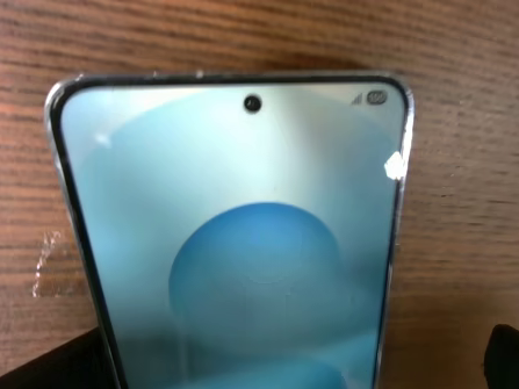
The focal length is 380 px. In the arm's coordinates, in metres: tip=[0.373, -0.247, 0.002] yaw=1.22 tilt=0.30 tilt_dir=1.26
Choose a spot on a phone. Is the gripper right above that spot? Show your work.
Phone: pixel (232, 173)
Going straight down, the gripper lands at: (308, 343)
Error right in the image ≈ -0.014 m
Error up in the image ≈ 0.048 m
Image right, in the arm's axes = (cos(yaw), sin(yaw)) = (cos(1.22), sin(1.22)) = (0.344, 0.939)
Image up, in the arm's axes = (-sin(yaw), cos(yaw)) = (-0.939, 0.344)
Move = error right × image right + error up × image up = -0.014 × (0.344, 0.939) + 0.048 × (-0.939, 0.344) = (-0.050, 0.003) m
Goal = tip + move = (0.373, -0.247) + (-0.050, 0.003) = (0.323, -0.244) m
Length of the move = √((-0.050)² + 0.003²) = 0.050 m
Lined up (within 0.02 m)? 0.050 ≥ 0.02, so no
